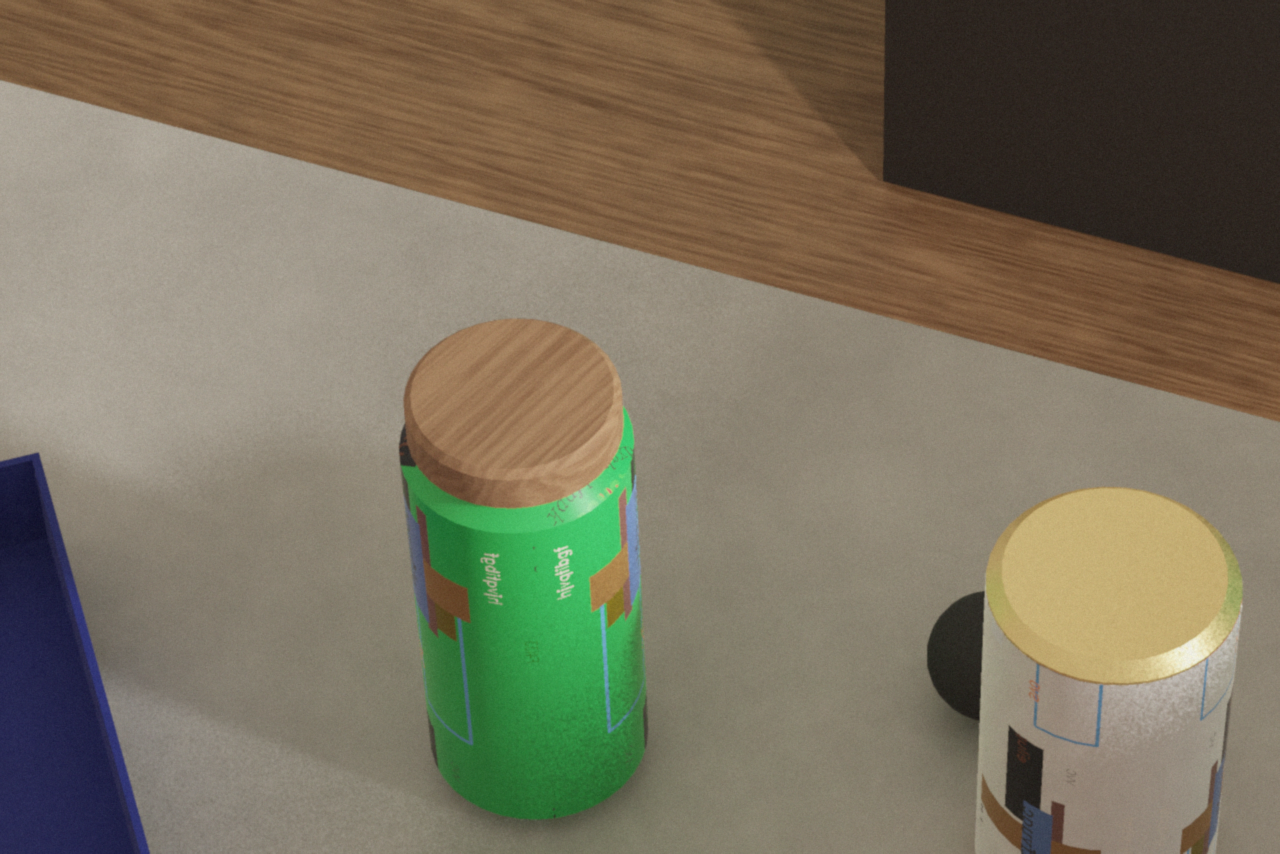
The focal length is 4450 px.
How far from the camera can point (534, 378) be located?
115.9cm

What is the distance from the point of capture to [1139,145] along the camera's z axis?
2.493m

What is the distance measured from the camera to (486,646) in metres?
1.187

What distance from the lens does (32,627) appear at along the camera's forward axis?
1294 millimetres

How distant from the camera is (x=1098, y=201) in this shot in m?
2.538

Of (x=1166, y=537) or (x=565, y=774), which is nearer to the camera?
(x=1166, y=537)

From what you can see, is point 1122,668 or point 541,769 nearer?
point 1122,668

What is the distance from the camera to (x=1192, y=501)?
1.319 metres

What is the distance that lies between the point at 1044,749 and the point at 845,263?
1414 mm

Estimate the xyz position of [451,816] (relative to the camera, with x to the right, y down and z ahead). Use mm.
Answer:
(-53, 109, 1250)

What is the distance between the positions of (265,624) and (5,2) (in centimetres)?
149.0

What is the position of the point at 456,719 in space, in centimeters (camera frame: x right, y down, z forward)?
(-5.0, 8.0, 122.0)

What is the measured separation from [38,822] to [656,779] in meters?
0.174

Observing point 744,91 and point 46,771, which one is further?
point 744,91

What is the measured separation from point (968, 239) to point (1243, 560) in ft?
4.170

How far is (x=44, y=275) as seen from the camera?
139.7cm

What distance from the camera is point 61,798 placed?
1.251m
